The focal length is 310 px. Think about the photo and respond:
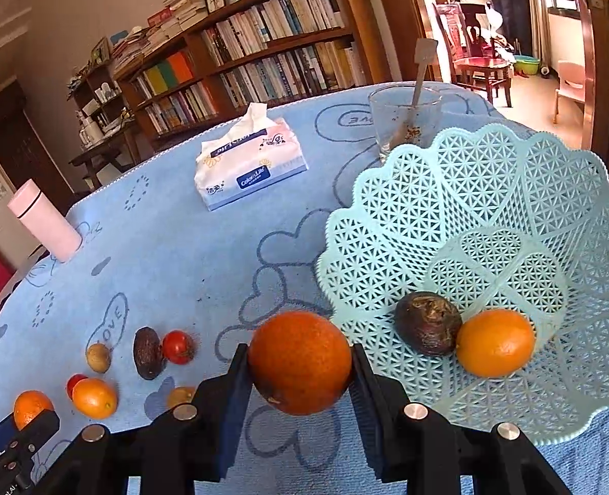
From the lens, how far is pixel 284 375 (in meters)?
0.094

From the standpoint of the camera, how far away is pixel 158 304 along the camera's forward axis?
0.900 feet

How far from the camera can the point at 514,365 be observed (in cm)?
12.5

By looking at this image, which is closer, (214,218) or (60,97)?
(214,218)

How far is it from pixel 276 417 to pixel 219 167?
270 millimetres

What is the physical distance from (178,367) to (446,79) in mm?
2702

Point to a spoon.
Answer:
(420, 80)

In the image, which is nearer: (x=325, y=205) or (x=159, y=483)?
(x=159, y=483)

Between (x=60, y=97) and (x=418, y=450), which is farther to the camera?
(x=60, y=97)

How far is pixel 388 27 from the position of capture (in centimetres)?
103.2

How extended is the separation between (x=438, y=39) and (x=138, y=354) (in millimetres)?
2589

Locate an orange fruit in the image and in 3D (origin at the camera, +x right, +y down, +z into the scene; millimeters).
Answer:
(497, 342), at (95, 44, 127)

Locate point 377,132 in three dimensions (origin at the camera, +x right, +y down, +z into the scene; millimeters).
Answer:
(75, -119, 303)

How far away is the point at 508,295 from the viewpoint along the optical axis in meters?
0.168

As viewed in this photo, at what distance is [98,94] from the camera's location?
1.931 meters

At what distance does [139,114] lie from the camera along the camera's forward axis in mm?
1806

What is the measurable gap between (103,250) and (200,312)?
0.256 meters

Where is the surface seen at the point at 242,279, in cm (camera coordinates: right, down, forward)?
(-5.3, 2.7, 26.0)

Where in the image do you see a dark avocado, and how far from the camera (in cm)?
[427,321], 15.6 cm

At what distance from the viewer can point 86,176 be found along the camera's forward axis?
2.732m

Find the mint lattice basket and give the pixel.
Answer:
[608, 256]
